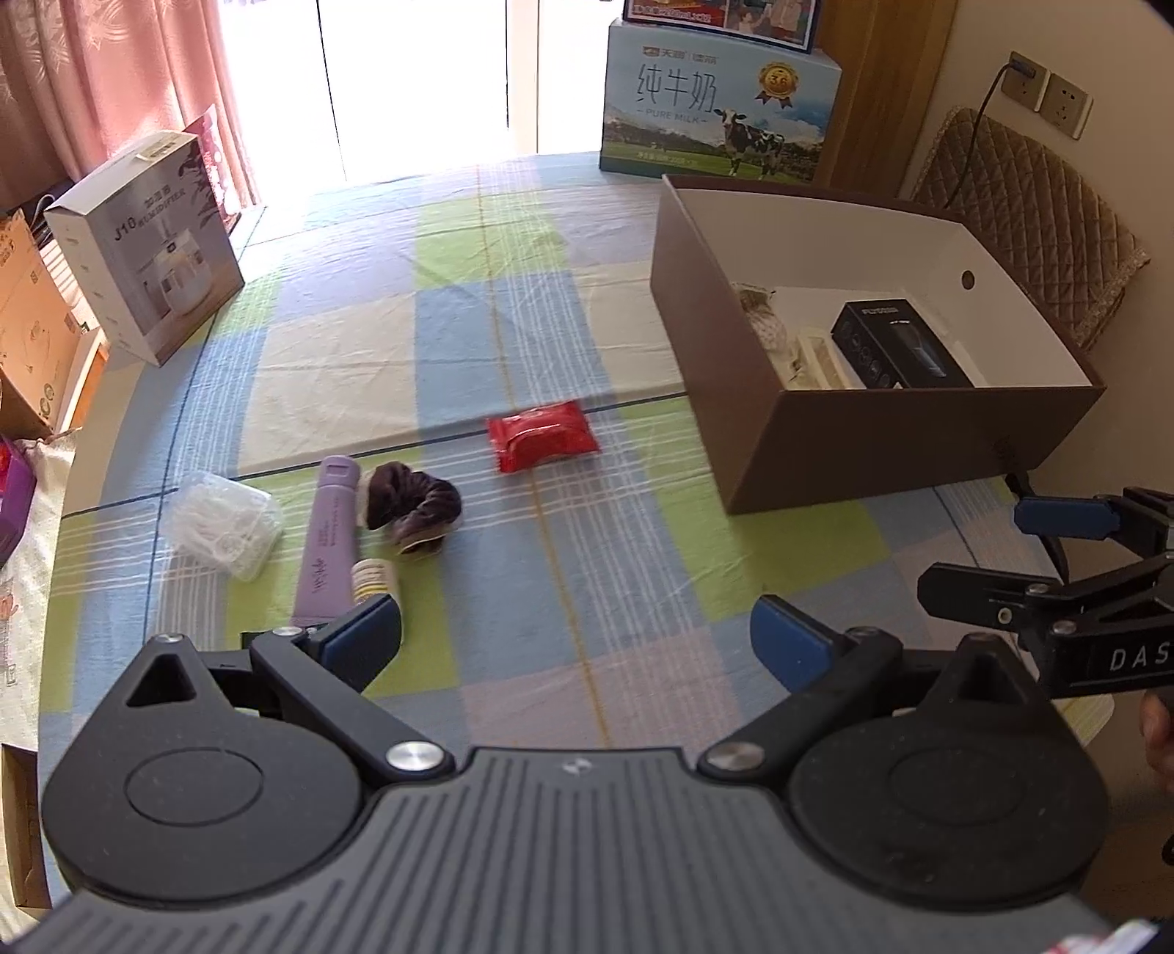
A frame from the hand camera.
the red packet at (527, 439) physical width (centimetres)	4
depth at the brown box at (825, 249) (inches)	18
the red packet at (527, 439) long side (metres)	0.07
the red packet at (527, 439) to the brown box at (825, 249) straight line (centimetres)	35
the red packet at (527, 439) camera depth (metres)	0.36
